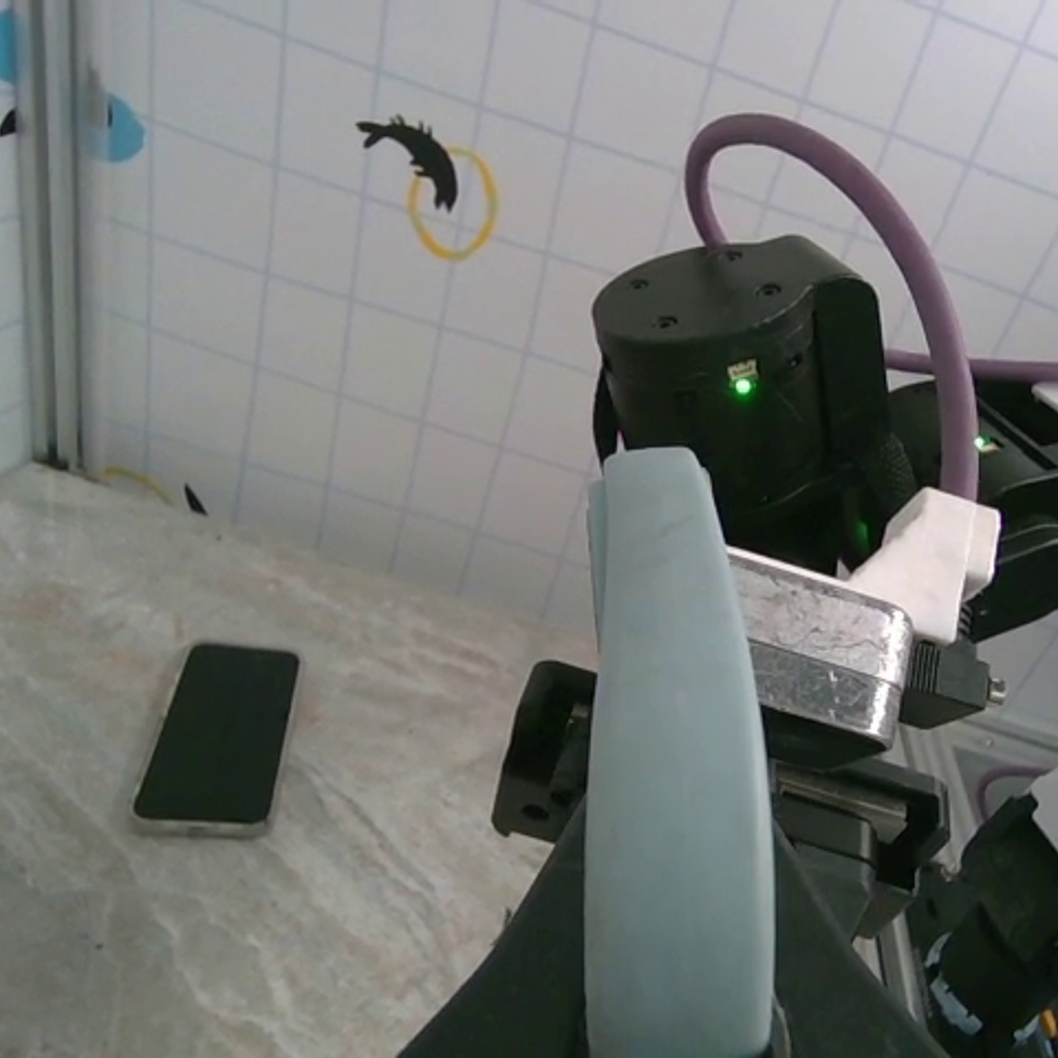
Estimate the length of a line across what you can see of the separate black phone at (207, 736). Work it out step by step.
Real size ≈ 7.2 cm
Opposite edges: (159, 727), (282, 752)
Apparent size = sqrt((282 - 159)^2 + (752 - 727)^2) = 126 px
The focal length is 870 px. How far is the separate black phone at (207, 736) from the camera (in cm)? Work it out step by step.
Depth = focal length * real size / apparent size = 870 * 7.2 / 126 = 49.7 cm
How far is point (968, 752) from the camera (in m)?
0.76
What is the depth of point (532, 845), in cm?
53.6
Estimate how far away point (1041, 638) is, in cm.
79.9
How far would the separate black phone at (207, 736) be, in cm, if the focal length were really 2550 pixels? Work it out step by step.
Depth = focal length * real size / apparent size = 2550 * 7.2 / 126 = 145.7 cm
